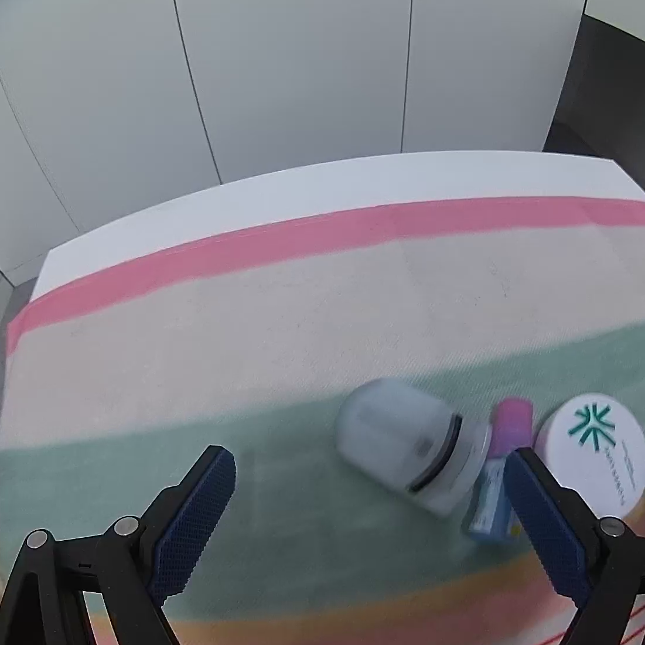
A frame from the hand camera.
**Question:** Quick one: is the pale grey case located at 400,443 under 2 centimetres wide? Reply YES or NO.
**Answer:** NO

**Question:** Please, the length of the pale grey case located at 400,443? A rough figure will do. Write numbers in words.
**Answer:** Six centimetres

